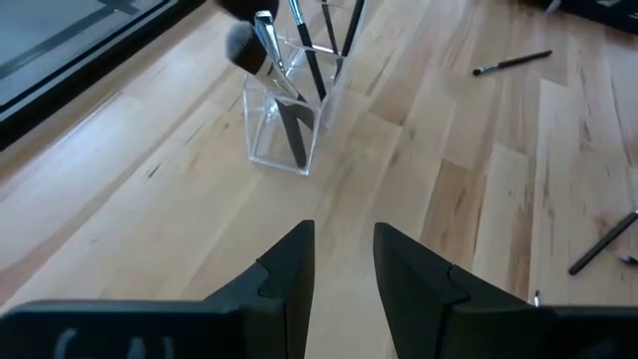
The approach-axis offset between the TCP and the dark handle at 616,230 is 15 cm.
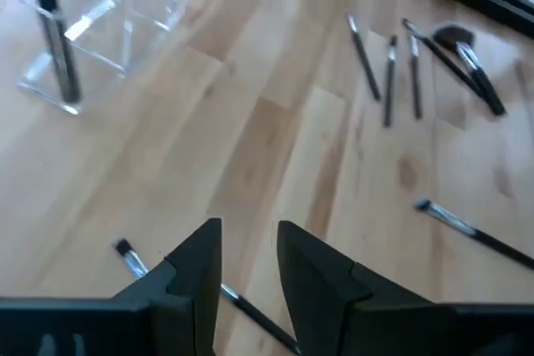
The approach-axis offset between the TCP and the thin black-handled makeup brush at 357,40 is 31 cm.
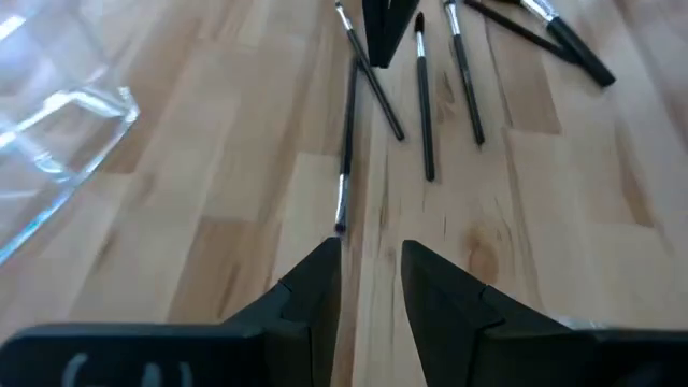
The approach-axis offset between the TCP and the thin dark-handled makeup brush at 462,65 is 18 cm.
